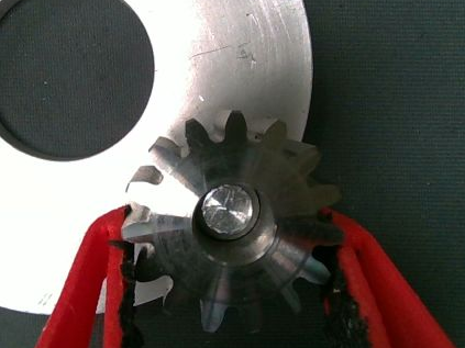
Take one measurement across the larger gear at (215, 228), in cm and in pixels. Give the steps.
True span ≈ 3.8 cm
Opposite edges: (138, 267), (311, 181)
Span in the image = √((311 − 138)² + (267 − 181)²) = 193 px
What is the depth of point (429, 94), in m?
0.127
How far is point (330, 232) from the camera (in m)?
0.081
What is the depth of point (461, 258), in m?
0.128
